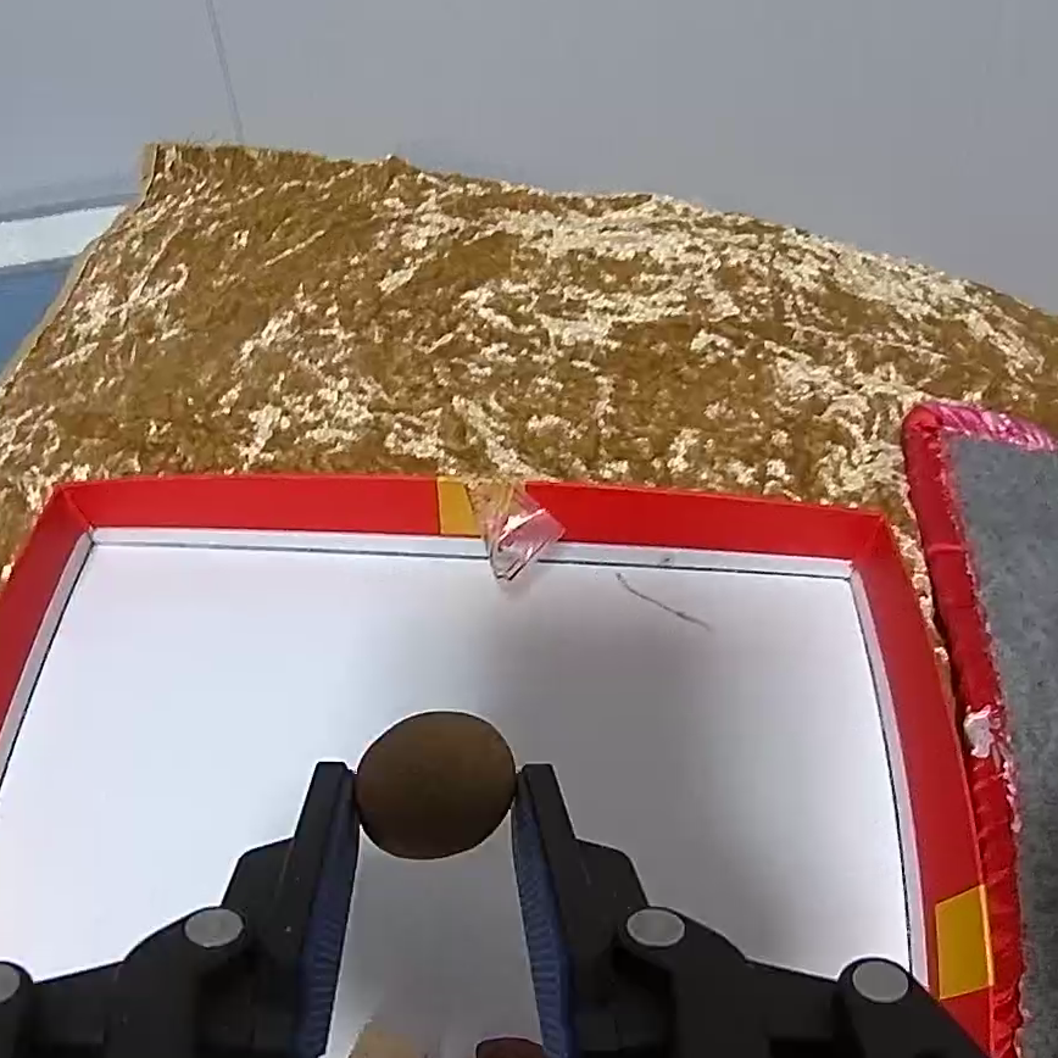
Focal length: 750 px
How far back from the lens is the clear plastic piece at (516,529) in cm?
approx. 19.8 centimetres
